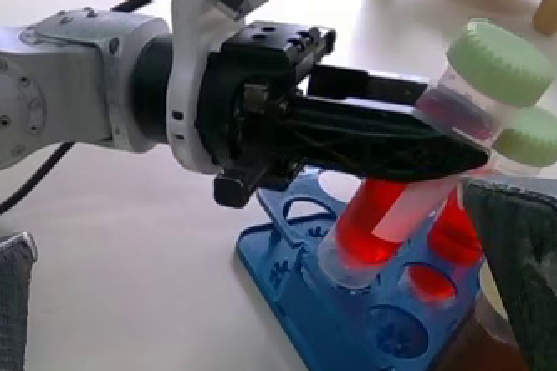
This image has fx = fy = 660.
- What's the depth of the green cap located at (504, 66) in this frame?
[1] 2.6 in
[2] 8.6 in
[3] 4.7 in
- 2
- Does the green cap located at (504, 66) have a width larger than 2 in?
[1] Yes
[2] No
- 2
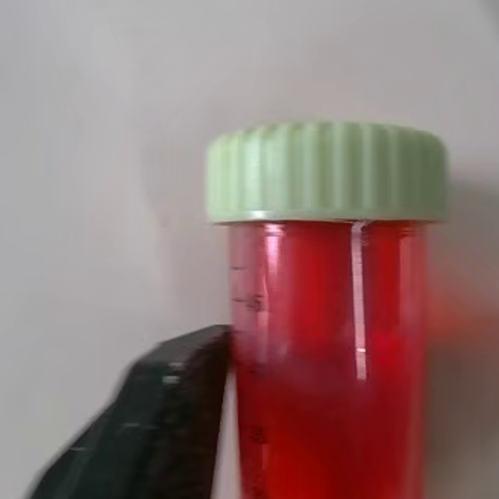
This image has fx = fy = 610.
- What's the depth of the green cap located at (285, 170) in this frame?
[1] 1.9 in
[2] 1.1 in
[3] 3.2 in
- 3
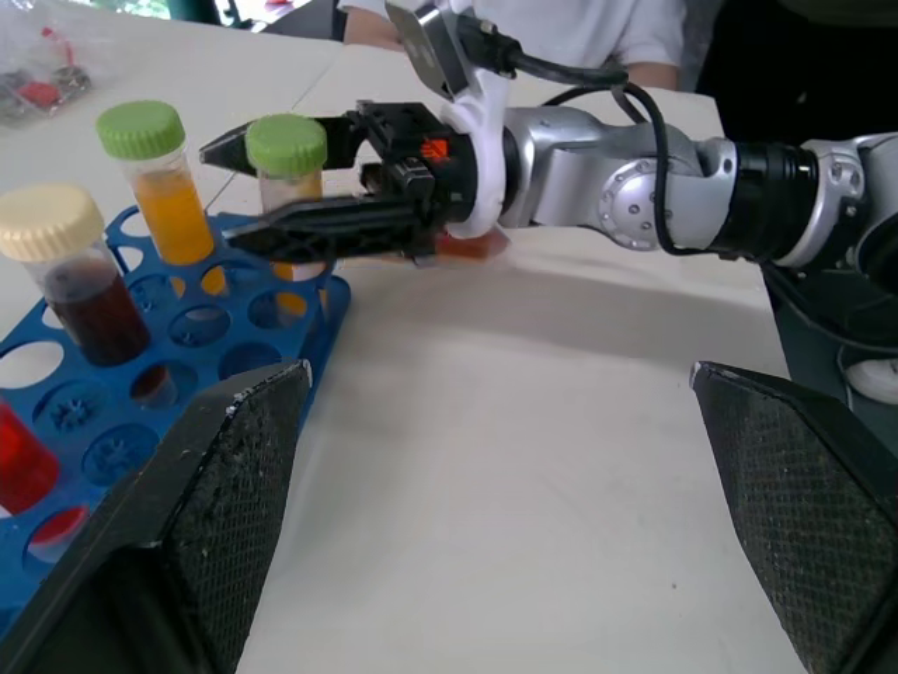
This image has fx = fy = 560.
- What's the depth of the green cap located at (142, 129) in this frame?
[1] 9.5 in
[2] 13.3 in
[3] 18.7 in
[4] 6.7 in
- 1
